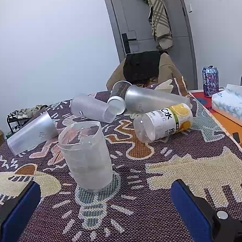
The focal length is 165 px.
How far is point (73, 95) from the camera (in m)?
2.024
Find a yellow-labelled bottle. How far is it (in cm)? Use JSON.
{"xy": [164, 121], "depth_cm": 33.1}
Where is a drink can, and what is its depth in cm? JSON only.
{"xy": [210, 81], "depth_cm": 49.4}
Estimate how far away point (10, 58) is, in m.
1.821
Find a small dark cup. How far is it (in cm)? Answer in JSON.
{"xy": [118, 96], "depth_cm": 52.8}
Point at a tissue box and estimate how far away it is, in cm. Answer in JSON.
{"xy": [236, 108], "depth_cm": 32.3}
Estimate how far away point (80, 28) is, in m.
1.616
